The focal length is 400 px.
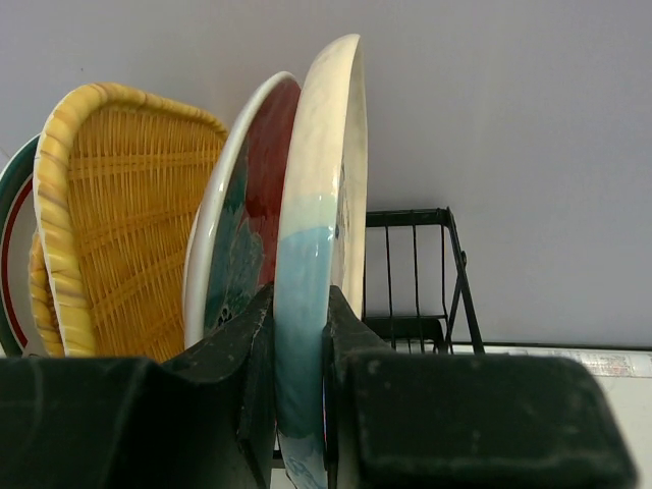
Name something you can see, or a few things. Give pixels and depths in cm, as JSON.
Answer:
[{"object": "blue-and-cream plate", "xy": [317, 256], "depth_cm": 10.4}]

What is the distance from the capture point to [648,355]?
1.512 feet

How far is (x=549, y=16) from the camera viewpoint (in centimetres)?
22.4

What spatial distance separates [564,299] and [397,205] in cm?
22.5

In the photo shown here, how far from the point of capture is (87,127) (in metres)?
0.17

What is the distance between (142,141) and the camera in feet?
0.69

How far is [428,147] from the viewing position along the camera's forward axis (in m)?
0.30

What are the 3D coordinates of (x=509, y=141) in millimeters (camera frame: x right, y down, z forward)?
(138, -77, 287)

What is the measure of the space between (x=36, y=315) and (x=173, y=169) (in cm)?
10.8

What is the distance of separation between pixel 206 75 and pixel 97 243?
0.15 meters

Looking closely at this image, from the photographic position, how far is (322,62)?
12.6 cm

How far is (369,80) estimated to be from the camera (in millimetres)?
266

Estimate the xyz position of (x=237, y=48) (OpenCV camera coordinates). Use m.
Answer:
(-0.052, -0.129, 0.256)

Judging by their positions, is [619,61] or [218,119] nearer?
[619,61]

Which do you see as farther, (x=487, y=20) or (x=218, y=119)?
(x=218, y=119)

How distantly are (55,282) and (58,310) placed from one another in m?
0.01

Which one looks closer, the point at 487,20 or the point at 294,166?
the point at 294,166

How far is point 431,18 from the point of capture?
0.763ft
